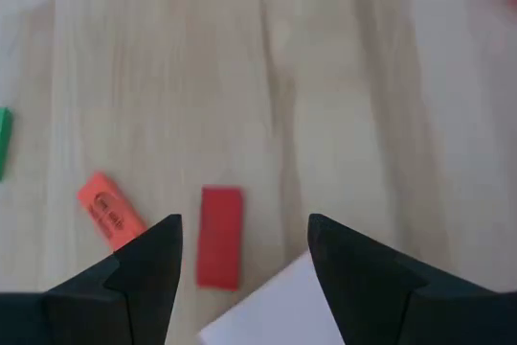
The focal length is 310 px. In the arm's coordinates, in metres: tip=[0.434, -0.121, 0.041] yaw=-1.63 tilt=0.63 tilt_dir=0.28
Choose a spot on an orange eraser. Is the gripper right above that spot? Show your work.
Orange eraser: pixel (117, 220)
Spot straight below the gripper: (261, 235)
Offset right in the picture ≈ -0.077 m
Offset up in the picture ≈ 0.008 m
Picture right, in the arm's axes = (cos(yaw), sin(yaw)) = (cos(-1.63), sin(-1.63)) = (-0.059, -0.998)
Picture up, in the arm's axes = (-sin(yaw), cos(yaw)) = (0.998, -0.059)
Move = offset right × picture right + offset up × picture up = -0.077 × (-0.059, -0.998) + 0.008 × (0.998, -0.059) = (0.013, 0.076) m
Goal = tip + move = (0.434, -0.121) + (0.013, 0.076) = (0.447, -0.045) m
Distance to move = √(0.013² + 0.076²) = 0.077 m
Lined up (within 0.02 m)? 0.077 ≥ 0.02, so no
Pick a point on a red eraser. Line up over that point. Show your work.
Red eraser: pixel (221, 197)
Spot straight below the gripper: (261, 235)
Offset right in the picture ≈ -0.019 m
Offset up in the picture ≈ 0.019 m
Picture right, in the arm's axes = (cos(yaw), sin(yaw)) = (cos(-1.63), sin(-1.63)) = (-0.059, -0.998)
Picture up, in the arm's axes = (-sin(yaw), cos(yaw)) = (0.998, -0.059)
Move = offset right × picture right + offset up × picture up = -0.019 × (-0.059, -0.998) + 0.019 × (0.998, -0.059) = (0.020, 0.018) m
Goal = tip + move = (0.434, -0.121) + (0.020, 0.018) = (0.454, -0.103) m
Distance to move = √(0.020² + 0.018²) = 0.027 m
Lined up already (within 0.02 m)? 0.027 ≥ 0.02, so no
